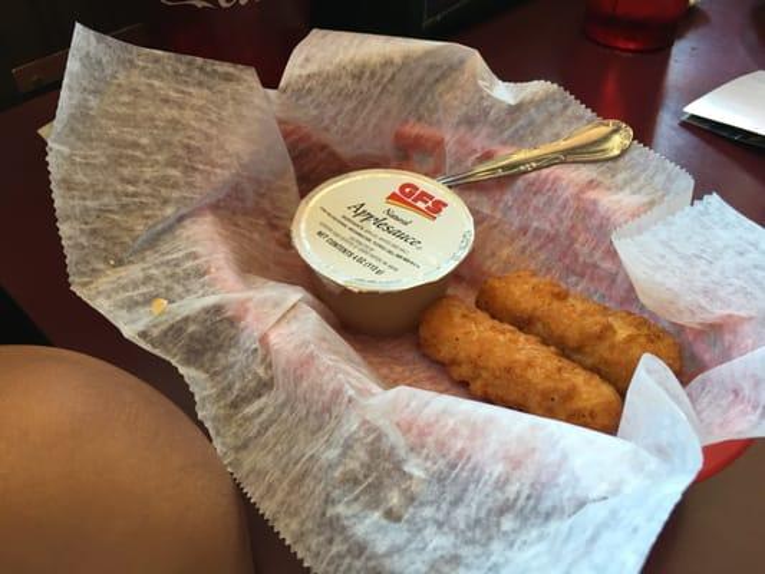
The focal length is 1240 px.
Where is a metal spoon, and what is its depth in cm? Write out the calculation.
Position in the image: (554, 152)
Opposite edges: (441, 182), (630, 132)
Size in the image = sqrt((630 - 441)^2 + (182 - 132)^2) = 196 px
Real size ≈ 8.8 cm
Distance from the camera = focal length * real size / size in the image = 1240 * 8.8 / 196 = 55.7 cm
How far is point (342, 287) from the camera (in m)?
0.519
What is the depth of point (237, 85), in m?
0.537
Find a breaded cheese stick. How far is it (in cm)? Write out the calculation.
Position in the image: (515, 368)
Opposite edges: (422, 320), (617, 419)
Size in the image = sqrt((617 - 422)^2 + (419 - 320)^2) = 219 px
Real size ≈ 8.9 cm
Distance from the camera = focal length * real size / size in the image = 1240 * 8.9 / 219 = 50.4 cm
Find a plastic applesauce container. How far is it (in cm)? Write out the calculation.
Position in the image: (382, 246)
Opposite edges: (304, 260), (472, 227)
Size in the image = sqrt((472 - 304)^2 + (260 - 227)^2) = 171 px
Real size ≈ 7.4 cm
Distance from the camera = focal length * real size / size in the image = 1240 * 7.4 / 171 = 53.7 cm
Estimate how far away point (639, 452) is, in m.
0.401
